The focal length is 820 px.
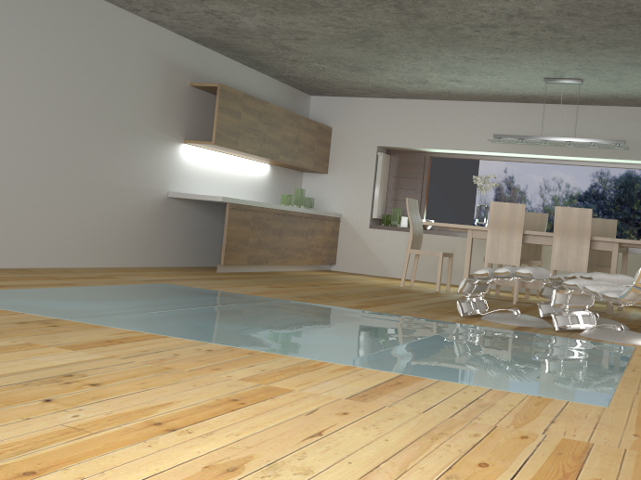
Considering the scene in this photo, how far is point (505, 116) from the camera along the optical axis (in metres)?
10.6

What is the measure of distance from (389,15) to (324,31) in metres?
0.99

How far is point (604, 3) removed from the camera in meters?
6.02

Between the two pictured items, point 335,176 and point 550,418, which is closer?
point 550,418

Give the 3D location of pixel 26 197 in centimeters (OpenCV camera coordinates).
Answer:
(-243, -36, 693)

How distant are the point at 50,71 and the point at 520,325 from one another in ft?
14.4

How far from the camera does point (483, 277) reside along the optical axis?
6.15 metres

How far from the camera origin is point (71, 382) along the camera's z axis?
2.68 meters

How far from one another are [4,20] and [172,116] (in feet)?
7.90

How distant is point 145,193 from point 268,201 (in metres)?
2.69

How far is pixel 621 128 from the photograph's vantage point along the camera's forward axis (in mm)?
10060

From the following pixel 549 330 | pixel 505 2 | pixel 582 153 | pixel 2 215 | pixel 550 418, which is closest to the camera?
pixel 550 418

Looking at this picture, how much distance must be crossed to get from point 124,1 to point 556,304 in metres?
4.67

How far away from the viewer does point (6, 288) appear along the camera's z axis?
5303 millimetres

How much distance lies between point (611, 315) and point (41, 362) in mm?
6350

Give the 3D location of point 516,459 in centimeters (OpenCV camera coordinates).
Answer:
(53, 59, 222)

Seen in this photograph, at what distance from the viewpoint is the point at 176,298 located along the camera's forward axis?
565cm

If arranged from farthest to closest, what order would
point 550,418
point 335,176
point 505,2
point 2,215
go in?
point 335,176 > point 2,215 > point 505,2 > point 550,418

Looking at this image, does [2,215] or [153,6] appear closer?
[2,215]

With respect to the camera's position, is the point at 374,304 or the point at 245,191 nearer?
the point at 374,304

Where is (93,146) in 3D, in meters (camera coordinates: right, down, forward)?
(-2.08, -0.86, 7.62)

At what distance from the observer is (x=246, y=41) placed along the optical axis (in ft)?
28.3

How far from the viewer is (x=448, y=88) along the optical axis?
1010 cm
